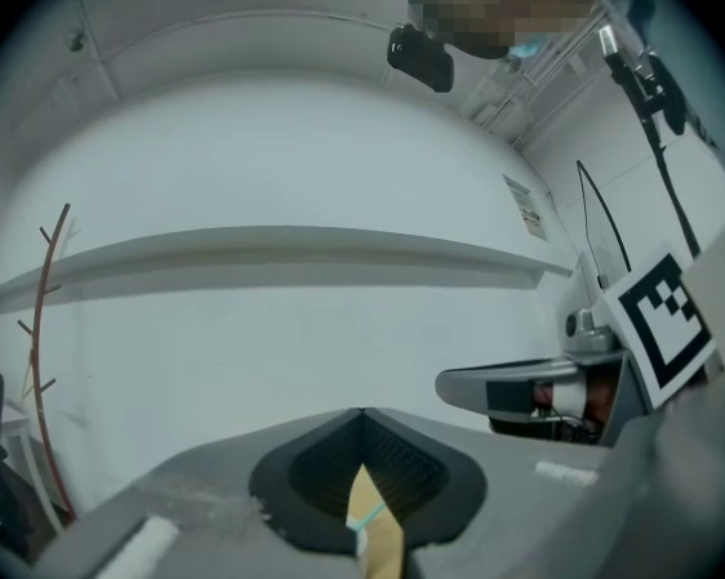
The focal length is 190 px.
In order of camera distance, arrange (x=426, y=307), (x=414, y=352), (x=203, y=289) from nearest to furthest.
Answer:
(x=203, y=289) → (x=414, y=352) → (x=426, y=307)

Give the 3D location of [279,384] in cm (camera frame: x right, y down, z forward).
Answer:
(-27.7, 31.6, 56.9)

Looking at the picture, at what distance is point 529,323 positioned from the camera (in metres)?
1.050

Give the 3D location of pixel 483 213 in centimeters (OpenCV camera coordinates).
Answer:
(64.2, -41.5, 93.0)

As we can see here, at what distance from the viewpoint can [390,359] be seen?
0.711m

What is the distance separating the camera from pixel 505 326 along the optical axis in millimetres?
956

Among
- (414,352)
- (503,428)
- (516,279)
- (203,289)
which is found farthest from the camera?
(516,279)

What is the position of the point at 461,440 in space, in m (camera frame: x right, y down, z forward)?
(0.041, 0.060, 0.061)

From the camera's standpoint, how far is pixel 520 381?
99 millimetres

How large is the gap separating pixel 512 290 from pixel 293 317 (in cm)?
126.5

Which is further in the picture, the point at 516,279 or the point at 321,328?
the point at 516,279

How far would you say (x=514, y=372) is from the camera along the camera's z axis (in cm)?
10.6

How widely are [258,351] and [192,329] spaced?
254 millimetres

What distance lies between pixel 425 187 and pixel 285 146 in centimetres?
63.1

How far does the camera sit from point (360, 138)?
0.827 metres

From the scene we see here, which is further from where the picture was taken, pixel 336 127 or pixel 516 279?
pixel 516 279

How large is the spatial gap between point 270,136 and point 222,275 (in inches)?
25.01

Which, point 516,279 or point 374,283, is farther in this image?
point 516,279

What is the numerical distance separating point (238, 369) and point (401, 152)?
3.871 feet

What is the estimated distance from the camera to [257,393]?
53.9cm

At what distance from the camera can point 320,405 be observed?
1.931 ft

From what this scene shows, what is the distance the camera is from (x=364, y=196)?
27.89 inches

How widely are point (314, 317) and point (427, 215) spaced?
0.612 m
